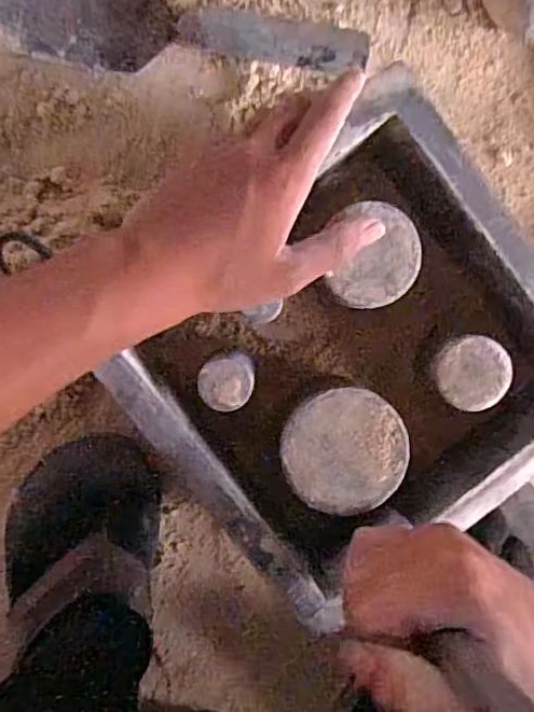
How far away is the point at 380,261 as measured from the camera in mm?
348

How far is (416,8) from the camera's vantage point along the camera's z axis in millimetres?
450

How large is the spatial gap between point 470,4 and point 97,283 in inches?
13.36

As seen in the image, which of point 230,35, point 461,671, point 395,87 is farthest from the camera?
point 230,35

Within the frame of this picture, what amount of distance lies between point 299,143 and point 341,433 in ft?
0.528

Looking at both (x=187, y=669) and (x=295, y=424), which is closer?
(x=295, y=424)

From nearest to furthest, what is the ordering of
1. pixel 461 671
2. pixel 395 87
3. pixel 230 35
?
pixel 461 671, pixel 395 87, pixel 230 35

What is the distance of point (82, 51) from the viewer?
17.72 inches

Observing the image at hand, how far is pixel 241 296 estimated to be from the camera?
12.26 inches

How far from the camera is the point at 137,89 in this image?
45.5 centimetres

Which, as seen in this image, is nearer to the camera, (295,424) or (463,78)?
(295,424)

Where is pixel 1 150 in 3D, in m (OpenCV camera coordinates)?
(-0.192, -0.149, 0.453)

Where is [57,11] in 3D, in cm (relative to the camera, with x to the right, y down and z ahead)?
(-14.8, -24.5, 44.4)

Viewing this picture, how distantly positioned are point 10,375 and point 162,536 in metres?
0.167

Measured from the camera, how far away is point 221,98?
0.455 metres

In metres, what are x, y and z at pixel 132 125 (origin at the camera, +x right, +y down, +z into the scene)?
(-0.099, -0.169, 0.456)

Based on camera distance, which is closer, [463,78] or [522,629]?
[522,629]

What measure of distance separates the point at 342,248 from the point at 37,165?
255 mm

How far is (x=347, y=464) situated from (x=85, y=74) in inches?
13.23

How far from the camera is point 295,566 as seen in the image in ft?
1.187

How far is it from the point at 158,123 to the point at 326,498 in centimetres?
29.6

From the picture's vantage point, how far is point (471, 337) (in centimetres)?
35.9

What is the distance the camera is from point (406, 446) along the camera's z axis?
358mm
